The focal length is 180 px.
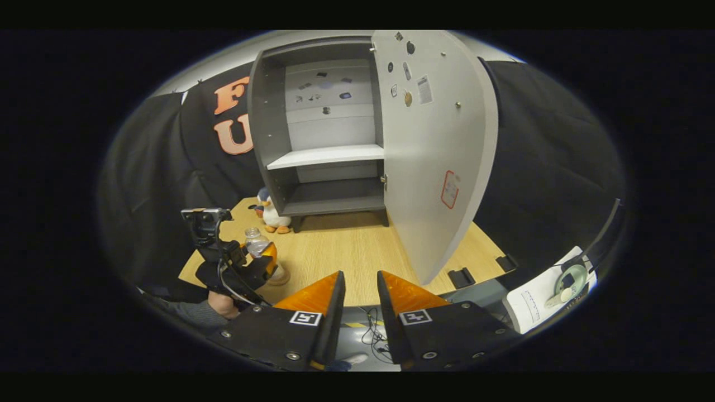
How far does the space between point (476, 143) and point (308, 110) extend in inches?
31.04

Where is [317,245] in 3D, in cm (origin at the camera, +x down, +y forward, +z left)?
(17.9, 66.6, 16.1)

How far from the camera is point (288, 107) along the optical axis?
25.98 inches

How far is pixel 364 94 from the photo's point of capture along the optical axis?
2.284 ft

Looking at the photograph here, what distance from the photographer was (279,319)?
0.212ft

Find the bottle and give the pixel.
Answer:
(258, 244)

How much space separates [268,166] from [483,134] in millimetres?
616

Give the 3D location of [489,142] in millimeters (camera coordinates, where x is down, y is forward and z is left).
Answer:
(-66, 122, -120)

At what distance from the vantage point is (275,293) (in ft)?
1.49

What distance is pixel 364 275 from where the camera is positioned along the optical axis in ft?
1.73

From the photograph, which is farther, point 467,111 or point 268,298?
point 268,298

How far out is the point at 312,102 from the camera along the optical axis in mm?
674

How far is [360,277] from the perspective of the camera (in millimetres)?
519

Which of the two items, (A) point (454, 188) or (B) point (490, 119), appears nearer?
(B) point (490, 119)

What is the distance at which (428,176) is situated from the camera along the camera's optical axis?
0.28 m

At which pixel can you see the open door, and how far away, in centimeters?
(441, 151), 21.2 centimeters

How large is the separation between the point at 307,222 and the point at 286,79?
80.0 cm

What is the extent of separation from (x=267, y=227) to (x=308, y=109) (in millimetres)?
665

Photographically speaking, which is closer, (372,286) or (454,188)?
(454,188)
